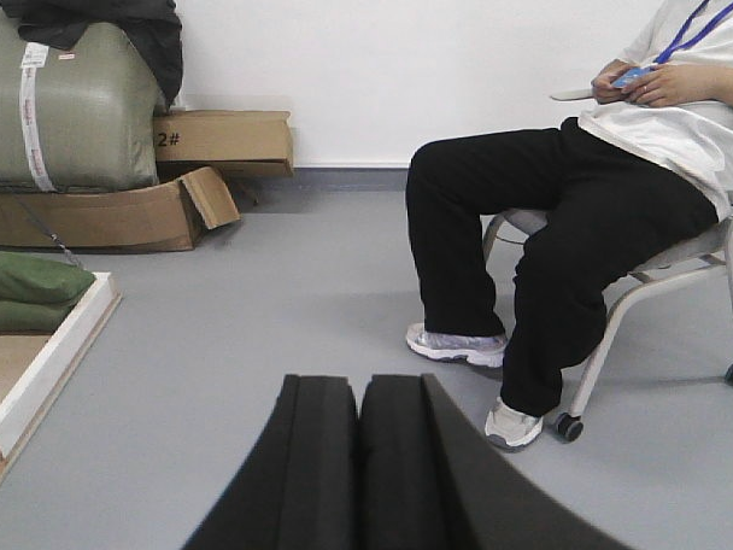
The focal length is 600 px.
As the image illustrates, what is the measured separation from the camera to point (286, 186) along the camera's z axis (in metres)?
2.553

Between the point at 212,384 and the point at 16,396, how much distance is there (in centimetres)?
42.0

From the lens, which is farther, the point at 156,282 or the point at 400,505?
the point at 156,282

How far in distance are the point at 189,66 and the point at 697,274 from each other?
1890 millimetres

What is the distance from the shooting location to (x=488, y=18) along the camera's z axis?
85.17 inches

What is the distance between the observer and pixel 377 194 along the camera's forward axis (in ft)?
8.265

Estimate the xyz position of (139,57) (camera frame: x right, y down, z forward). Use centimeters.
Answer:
(-77.6, -74.4, 202.7)

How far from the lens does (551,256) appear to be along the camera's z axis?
106.2 centimetres

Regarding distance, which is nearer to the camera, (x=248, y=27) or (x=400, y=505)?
(x=400, y=505)

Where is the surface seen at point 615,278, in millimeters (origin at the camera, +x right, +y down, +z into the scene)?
(441, 5, 1075)

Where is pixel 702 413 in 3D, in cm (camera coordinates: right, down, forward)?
(76.9, 31.6, 140.0)

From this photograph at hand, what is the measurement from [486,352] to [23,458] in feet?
3.505

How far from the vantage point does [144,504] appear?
1.175m

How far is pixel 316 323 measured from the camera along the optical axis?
1.703m

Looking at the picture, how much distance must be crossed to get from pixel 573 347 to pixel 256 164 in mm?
1418

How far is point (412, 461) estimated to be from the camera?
3.81 inches

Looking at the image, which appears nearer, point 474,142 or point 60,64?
point 474,142

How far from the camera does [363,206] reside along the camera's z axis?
2.411 meters

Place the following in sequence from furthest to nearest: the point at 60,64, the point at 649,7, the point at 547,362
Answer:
the point at 649,7 > the point at 60,64 > the point at 547,362

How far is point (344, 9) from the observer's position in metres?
2.155

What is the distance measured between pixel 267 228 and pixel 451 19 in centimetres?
102.0

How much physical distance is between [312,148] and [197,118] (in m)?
0.487

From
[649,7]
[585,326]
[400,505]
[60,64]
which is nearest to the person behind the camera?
[400,505]
